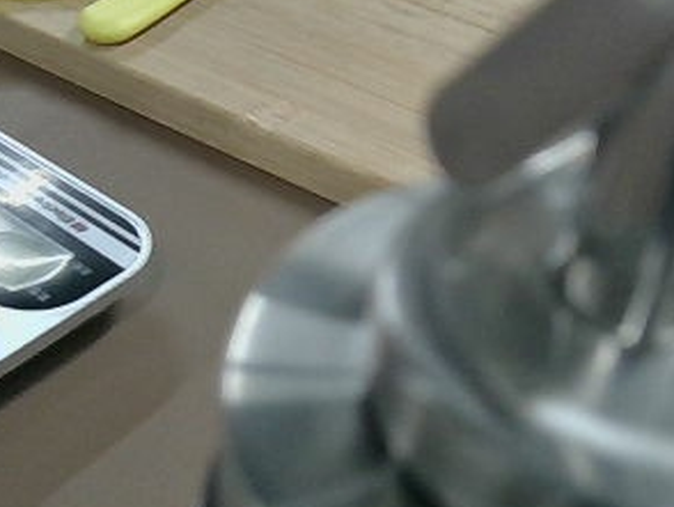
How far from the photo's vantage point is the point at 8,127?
0.37 metres

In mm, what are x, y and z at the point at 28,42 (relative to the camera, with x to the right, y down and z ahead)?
(-113, -77, 396)

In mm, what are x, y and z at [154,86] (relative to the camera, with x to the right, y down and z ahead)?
(-63, -57, 370)

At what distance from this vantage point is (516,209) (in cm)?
6.7

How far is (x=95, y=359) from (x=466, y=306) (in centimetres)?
23.9

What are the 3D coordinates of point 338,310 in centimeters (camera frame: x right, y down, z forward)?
(0.0, 0.4, 7.3)

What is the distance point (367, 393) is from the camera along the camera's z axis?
0.221 feet

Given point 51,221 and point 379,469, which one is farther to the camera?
point 51,221

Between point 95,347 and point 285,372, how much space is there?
0.764ft

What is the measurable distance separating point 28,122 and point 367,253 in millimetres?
321

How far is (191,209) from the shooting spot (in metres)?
0.34

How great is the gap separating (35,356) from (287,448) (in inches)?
9.34

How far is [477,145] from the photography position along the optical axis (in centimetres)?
6.1

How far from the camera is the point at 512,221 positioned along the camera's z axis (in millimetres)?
67

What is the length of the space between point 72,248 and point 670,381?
0.816 feet

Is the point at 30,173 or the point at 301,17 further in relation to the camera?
the point at 301,17

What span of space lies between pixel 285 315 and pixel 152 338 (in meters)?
0.23

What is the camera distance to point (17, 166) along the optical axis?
31.8cm

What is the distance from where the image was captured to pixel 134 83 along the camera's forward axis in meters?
0.38

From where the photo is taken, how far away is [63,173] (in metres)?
0.32

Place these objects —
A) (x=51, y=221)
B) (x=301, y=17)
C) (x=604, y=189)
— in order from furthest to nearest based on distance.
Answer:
1. (x=301, y=17)
2. (x=51, y=221)
3. (x=604, y=189)

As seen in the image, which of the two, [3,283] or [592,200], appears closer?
[592,200]

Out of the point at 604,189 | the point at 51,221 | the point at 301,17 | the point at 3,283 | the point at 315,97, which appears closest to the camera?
the point at 604,189
